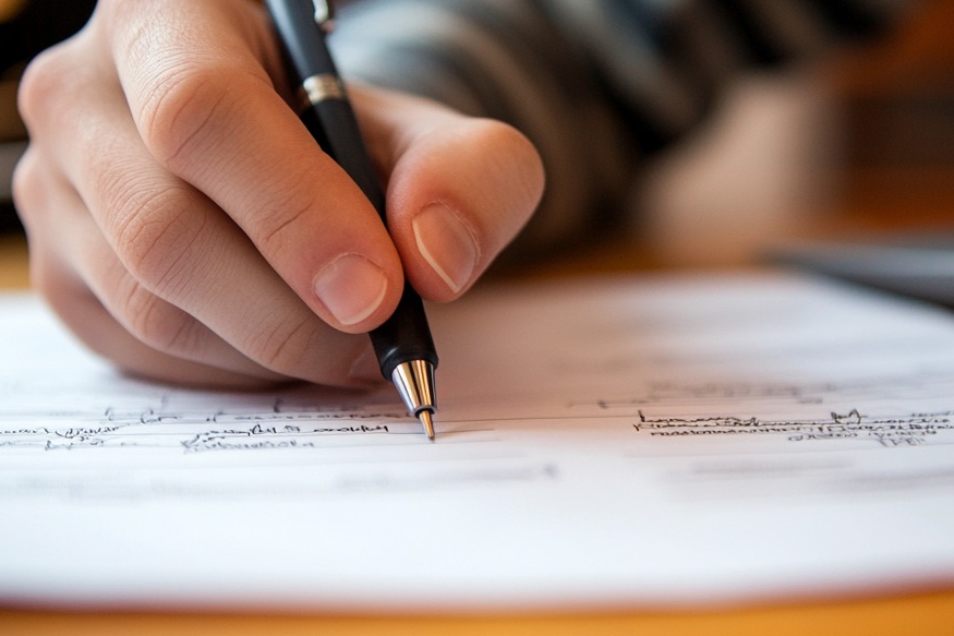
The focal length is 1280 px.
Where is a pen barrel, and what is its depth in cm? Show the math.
Pixel: (364, 174)
Opposite edges: (329, 97), (412, 358)
Apparent size = √((412 - 329)² + (358 - 97)²) = 274 px
Actual size ≈ 5.4 cm
Distance = focal length × actual size / apparent size = 1280 × 5.4 / 274 = 25.2 cm
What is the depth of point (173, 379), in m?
0.280
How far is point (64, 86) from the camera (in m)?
0.279
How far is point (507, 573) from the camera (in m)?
0.186
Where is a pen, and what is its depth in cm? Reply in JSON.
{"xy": [331, 111], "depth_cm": 26.5}
